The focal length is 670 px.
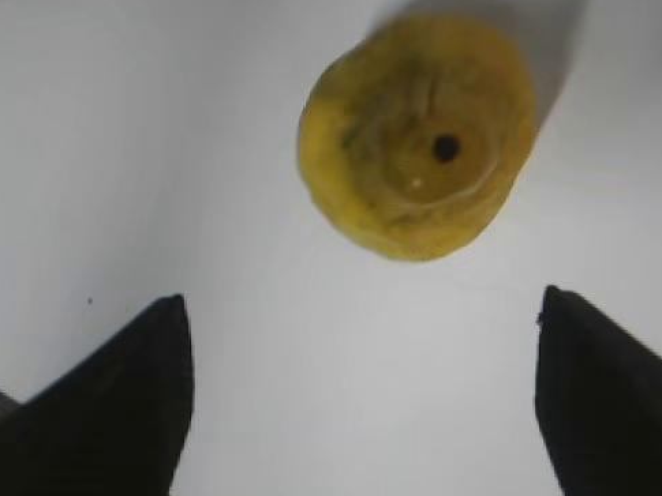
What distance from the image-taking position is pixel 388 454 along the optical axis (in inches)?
10.81

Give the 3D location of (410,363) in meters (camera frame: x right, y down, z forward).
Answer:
(0.030, 0.044, 0.258)

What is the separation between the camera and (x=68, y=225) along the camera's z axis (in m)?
0.282

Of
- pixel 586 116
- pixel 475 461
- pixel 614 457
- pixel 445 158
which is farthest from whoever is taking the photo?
pixel 475 461

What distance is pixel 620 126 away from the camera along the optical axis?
20.7 centimetres

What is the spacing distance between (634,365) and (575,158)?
0.137 meters

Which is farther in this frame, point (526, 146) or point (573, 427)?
point (526, 146)

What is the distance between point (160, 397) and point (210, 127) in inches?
6.24

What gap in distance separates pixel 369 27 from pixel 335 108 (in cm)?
5.7

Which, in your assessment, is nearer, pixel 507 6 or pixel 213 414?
pixel 507 6

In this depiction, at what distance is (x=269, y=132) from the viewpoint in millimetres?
242

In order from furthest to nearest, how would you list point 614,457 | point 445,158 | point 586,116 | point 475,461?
1. point 475,461
2. point 586,116
3. point 445,158
4. point 614,457

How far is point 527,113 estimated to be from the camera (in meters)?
0.180

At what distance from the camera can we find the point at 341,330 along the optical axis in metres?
0.262

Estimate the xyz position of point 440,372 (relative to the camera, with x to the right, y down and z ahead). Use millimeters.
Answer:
(41, 47, 256)

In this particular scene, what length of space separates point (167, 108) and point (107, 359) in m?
0.171

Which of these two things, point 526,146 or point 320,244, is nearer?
point 526,146

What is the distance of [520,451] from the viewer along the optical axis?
257 millimetres

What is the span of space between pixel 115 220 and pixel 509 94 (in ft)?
0.562

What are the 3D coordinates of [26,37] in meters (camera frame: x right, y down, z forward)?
(-0.114, -0.080, 0.256)

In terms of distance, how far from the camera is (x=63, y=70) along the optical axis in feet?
0.842

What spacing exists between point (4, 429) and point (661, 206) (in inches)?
7.76

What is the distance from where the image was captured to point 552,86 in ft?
0.684
